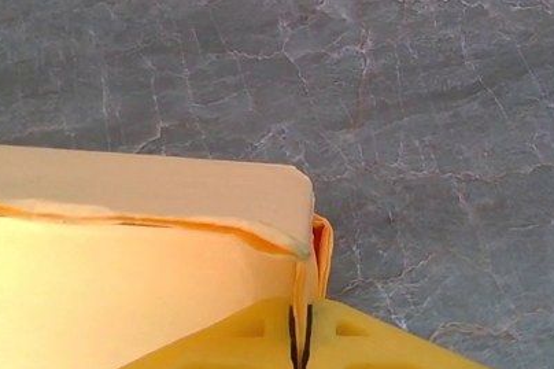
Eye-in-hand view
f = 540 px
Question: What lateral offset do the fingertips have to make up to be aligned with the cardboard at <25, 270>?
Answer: left: 5.2 cm

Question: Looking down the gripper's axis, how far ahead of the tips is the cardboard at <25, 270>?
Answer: around 0.9 cm

